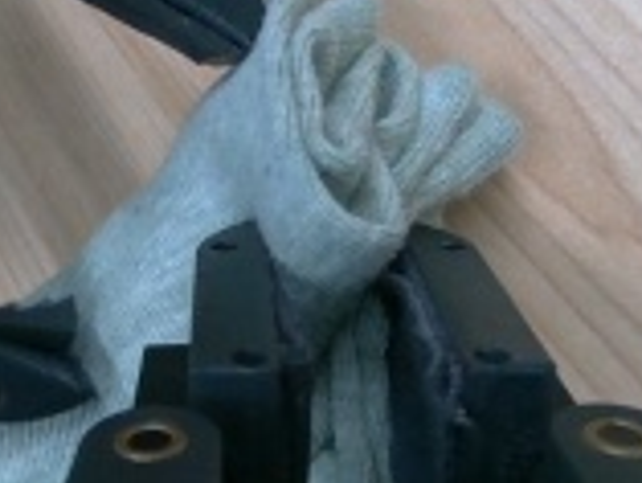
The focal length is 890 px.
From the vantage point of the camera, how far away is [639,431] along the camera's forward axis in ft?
0.22

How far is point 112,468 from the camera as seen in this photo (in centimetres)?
6.1

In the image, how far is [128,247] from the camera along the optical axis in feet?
0.31

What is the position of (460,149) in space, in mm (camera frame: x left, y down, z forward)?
(-16, -11, 104)

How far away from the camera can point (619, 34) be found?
11.8cm

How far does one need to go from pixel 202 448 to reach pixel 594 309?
64mm

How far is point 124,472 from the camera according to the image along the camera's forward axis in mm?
60

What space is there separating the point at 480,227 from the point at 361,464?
37mm

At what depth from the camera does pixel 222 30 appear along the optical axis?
10.0 cm

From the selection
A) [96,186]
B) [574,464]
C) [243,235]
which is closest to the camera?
[574,464]

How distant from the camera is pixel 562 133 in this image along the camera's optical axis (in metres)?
0.12

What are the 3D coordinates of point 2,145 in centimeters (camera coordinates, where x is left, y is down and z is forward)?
(5.7, -1.7, 15.4)

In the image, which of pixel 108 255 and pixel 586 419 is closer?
pixel 586 419

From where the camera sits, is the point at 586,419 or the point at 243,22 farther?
the point at 243,22

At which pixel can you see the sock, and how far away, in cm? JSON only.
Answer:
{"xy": [349, 128], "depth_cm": 9.3}

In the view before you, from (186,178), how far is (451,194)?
0.03 meters

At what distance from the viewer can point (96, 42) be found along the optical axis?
0.15m

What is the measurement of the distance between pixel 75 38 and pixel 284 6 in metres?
0.07
